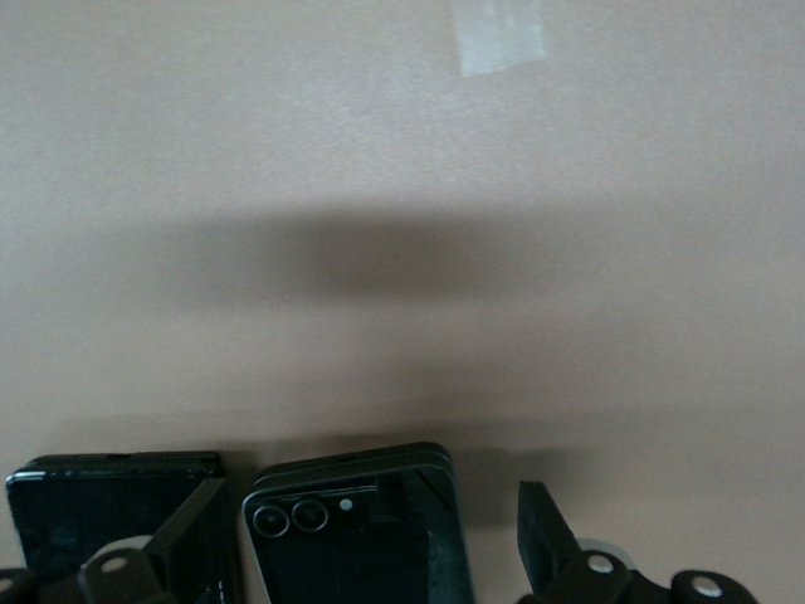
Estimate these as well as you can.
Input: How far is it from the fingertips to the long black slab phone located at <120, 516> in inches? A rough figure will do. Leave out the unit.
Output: 4
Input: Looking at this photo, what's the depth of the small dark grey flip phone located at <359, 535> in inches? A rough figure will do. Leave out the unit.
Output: 6
